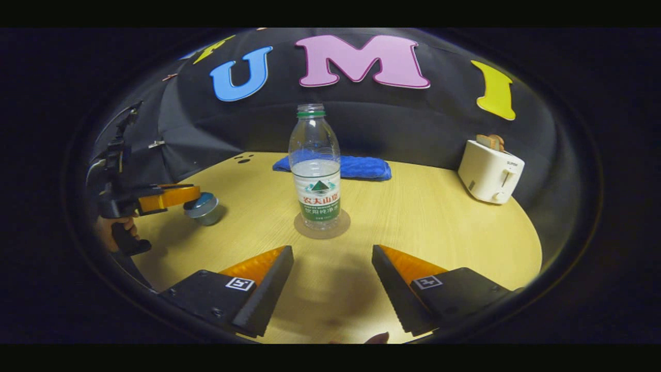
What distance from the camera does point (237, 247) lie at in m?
0.20

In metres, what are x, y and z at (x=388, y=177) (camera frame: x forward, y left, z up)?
(0.374, -0.144, 0.060)

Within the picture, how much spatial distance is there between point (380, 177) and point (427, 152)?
0.25 metres

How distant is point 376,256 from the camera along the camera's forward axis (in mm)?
134

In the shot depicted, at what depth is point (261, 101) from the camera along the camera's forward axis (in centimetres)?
40.8

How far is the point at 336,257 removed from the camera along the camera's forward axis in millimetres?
196

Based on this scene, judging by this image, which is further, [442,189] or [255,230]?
[442,189]

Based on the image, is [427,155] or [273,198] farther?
[427,155]

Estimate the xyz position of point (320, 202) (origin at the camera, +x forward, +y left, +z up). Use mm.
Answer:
(203, 13, -6)

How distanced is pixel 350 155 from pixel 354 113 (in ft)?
0.59

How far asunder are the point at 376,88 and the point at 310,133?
1.151ft

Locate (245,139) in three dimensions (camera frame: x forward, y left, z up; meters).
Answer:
(0.570, 0.383, 0.301)

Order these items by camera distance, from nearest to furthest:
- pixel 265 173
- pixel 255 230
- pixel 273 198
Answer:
pixel 255 230 → pixel 273 198 → pixel 265 173

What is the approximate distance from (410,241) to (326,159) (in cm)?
18.3

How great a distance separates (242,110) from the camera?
17.52 inches

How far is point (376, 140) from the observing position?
0.47 metres

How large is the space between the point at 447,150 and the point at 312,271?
21.99 inches

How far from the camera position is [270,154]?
591 mm

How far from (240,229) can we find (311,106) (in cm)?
24.6

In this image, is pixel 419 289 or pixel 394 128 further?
pixel 394 128

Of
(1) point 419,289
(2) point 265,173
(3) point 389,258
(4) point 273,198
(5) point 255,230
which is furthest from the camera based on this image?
(2) point 265,173

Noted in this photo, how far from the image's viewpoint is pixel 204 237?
0.21 metres

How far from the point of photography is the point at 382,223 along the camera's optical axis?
249 millimetres
